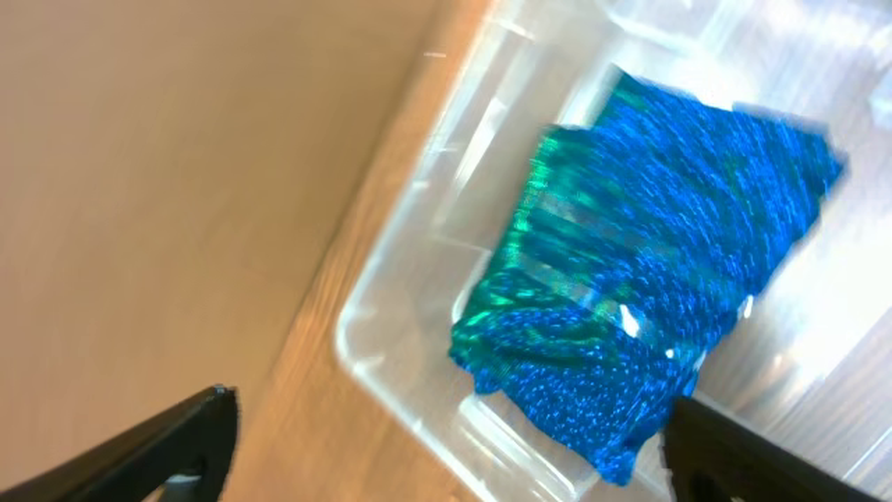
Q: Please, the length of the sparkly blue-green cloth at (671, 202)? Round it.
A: 9 inches
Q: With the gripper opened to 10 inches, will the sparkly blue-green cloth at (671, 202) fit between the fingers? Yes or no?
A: yes
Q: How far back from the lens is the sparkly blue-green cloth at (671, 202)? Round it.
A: 11 inches
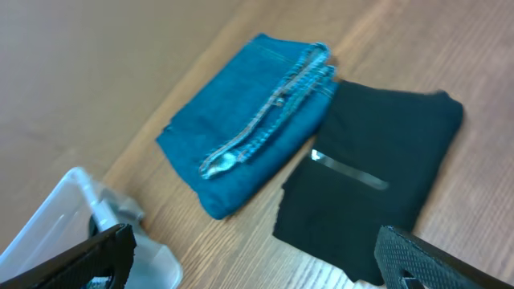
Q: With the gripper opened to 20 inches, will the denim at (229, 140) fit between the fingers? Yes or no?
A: yes
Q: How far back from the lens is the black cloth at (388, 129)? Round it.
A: 12 inches
